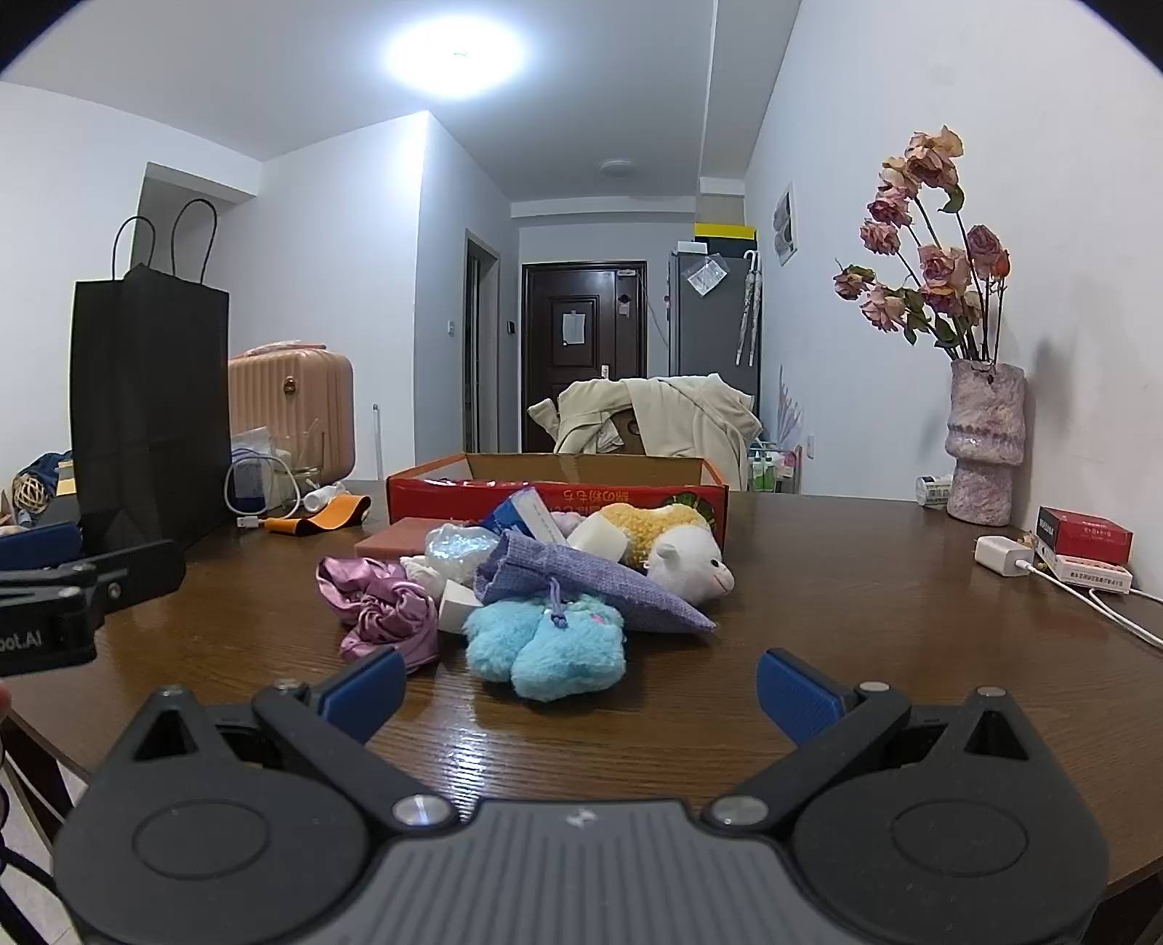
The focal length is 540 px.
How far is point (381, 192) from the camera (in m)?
2.636
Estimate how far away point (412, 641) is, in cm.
28.6
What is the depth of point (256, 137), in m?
2.308
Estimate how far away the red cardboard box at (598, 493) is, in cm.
51.9
